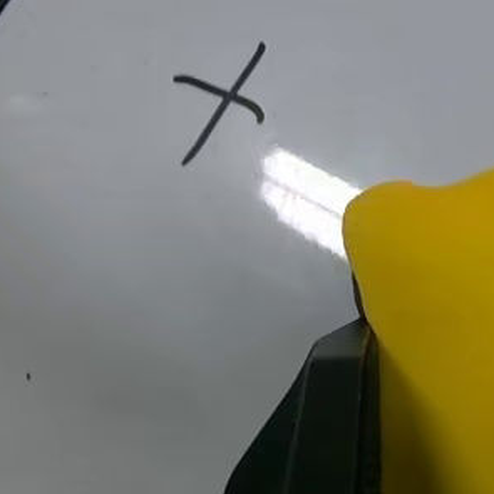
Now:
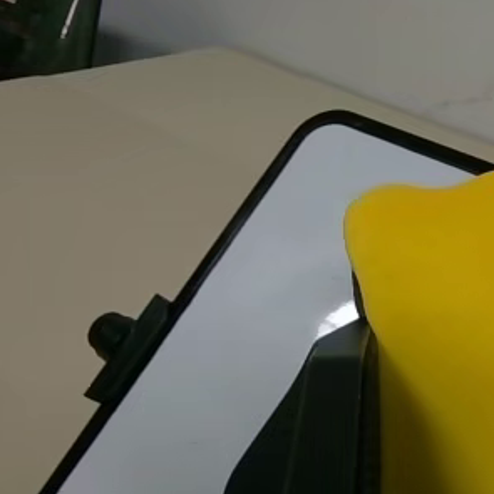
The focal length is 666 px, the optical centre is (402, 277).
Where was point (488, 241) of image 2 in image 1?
moved
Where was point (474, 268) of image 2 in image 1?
moved
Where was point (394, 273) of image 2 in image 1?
moved
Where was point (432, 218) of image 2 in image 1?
moved
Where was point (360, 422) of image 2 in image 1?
on the gripper
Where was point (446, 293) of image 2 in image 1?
moved
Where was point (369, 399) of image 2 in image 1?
on the gripper
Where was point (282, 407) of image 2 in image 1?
on the gripper
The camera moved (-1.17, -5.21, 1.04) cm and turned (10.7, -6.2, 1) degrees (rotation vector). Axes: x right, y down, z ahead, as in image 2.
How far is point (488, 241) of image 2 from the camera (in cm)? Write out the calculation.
Match in image 1: it moved, so can't triangulate
Depth ≈ 10.2 cm
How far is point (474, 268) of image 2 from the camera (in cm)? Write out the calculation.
Match in image 1: it moved, so can't triangulate
Depth ≈ 10.0 cm
